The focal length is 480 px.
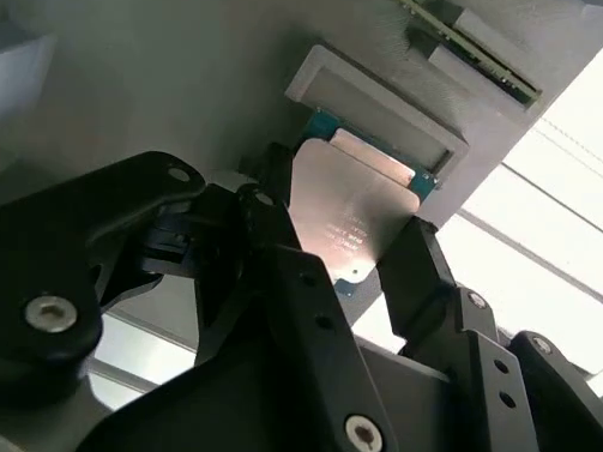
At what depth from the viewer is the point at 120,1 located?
0.457 feet

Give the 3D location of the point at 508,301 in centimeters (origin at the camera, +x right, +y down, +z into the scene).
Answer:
(8.8, 3.2, 19.8)

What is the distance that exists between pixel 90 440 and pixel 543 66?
150mm

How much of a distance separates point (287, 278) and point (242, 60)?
88 millimetres

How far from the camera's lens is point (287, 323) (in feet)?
0.25

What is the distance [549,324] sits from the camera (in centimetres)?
20.3

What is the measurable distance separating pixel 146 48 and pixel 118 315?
4.68 inches

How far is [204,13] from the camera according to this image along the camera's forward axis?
14.0 centimetres

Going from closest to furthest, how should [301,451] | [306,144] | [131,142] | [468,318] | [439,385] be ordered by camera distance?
[301,451]
[439,385]
[468,318]
[306,144]
[131,142]

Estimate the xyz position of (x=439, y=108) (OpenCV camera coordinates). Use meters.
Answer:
(0.044, -0.037, 0.150)

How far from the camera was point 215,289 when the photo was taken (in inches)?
4.38

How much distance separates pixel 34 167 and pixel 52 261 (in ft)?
0.37

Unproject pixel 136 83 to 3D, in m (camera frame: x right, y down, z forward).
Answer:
(-0.052, -0.045, 0.151)

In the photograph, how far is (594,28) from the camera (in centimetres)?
13.6

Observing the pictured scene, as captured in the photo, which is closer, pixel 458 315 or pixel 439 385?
pixel 439 385

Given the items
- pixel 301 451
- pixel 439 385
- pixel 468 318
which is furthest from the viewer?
pixel 468 318

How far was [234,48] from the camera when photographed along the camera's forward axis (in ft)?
0.47

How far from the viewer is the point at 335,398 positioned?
0.210ft

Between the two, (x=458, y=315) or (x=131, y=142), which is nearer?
(x=458, y=315)

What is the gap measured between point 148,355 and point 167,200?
14.5cm

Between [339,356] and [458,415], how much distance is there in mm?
27

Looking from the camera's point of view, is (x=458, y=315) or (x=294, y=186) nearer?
(x=458, y=315)

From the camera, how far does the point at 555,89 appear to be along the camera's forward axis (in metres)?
0.14
